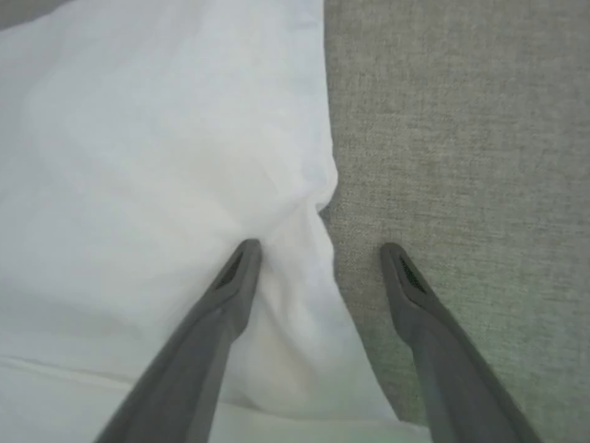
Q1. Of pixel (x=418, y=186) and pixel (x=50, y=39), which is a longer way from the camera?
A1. Pixel (x=50, y=39).

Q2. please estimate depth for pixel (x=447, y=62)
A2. 11.2 cm.

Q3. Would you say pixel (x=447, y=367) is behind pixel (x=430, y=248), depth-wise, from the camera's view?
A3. No.

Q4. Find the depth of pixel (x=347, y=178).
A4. 11.4 cm.

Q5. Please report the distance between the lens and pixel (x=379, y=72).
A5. 11.7 cm.

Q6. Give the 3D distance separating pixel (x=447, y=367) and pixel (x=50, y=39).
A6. 19.2 cm.

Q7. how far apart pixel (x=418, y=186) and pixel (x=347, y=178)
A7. 2.6 cm.

